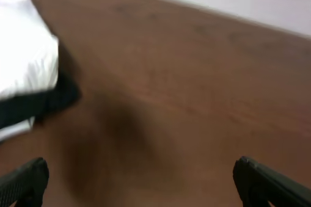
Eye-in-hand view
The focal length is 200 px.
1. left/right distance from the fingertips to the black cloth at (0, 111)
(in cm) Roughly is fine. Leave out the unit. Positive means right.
-14
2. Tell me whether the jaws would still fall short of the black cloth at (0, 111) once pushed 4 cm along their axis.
yes
